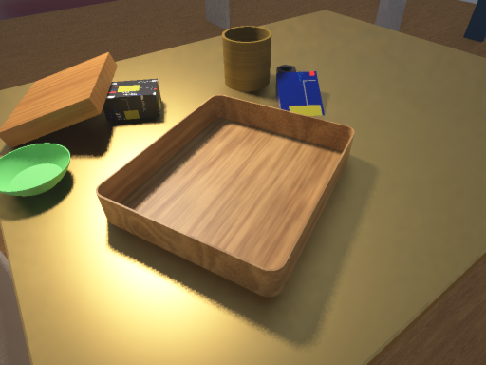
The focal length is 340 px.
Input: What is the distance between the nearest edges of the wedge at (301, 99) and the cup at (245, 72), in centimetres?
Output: 2.3 cm
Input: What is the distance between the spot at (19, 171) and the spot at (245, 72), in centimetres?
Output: 34.5 cm
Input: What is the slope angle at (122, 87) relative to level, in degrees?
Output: 0°
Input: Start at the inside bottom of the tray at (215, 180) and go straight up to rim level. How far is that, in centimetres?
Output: 3.6 cm
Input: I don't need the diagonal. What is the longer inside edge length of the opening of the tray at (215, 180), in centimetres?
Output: 22.7 cm
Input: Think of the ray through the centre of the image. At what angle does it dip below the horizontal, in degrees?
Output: 42°
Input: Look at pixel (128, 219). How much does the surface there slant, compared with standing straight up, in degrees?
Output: 0°
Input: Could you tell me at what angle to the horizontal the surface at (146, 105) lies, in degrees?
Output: 90°
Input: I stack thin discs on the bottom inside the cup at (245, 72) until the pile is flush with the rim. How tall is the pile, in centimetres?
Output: 7.8 cm
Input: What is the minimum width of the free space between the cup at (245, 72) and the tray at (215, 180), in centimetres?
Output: 9.0 cm
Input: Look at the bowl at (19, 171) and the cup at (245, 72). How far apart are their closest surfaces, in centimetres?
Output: 27.8 cm
